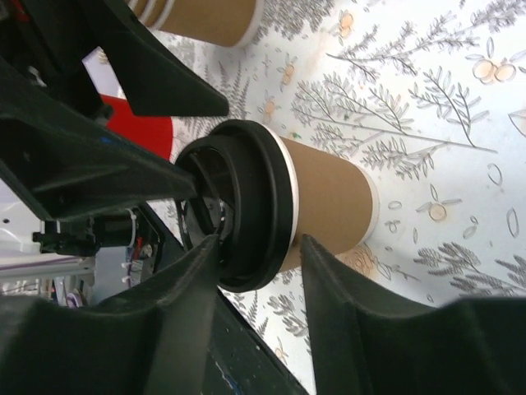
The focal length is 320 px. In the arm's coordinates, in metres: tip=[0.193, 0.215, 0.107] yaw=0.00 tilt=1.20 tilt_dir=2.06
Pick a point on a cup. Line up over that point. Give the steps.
Cup: at (219, 22)
Where the gripper would land: (260, 242)
Offset right in the image: about -0.121 m
Offset up in the image: about 0.194 m
Image right, in the arm's axes = (cos(yaw), sin(yaw)) = (cos(0.00), sin(0.00)) = (1.000, 0.000)
Image up, in the arm's axes = (-sin(yaw), cos(yaw)) = (0.000, 1.000)
Move = offset right * image right + offset up * image up = -0.121 * (1.000, 0.000) + 0.194 * (0.000, 1.000) = (-0.121, 0.194) m
Goal = tip + move = (0.193, 0.215) + (-0.121, 0.194) = (0.072, 0.409) m
Length of the move = sqrt((-0.121)^2 + 0.194^2) = 0.229 m
Lined up to begin with (within 0.02 m)? 0.229 >= 0.02, so no
